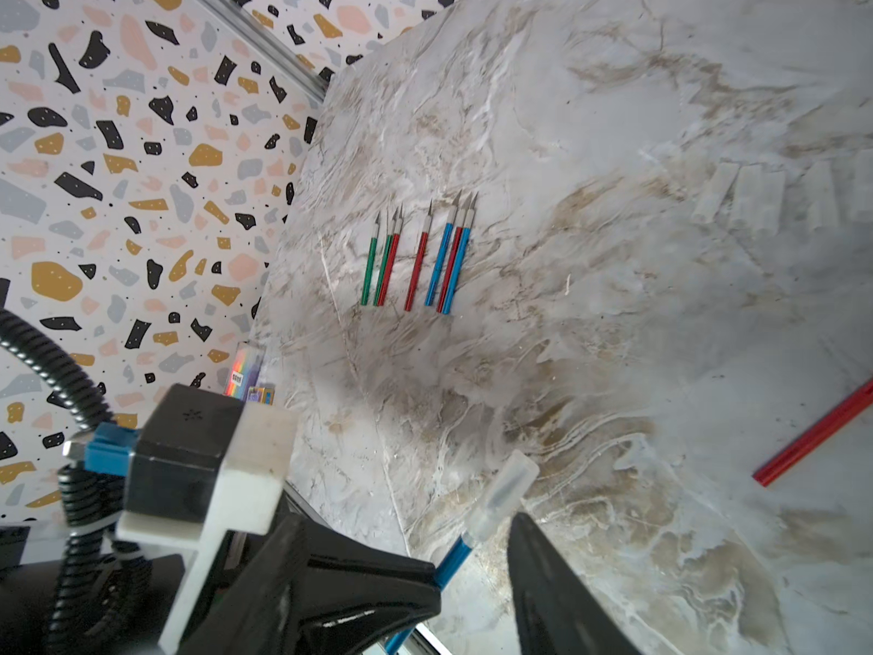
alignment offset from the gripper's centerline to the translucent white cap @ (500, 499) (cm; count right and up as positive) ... 3.8, -4.1
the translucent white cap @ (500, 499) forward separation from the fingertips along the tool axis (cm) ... 4.5
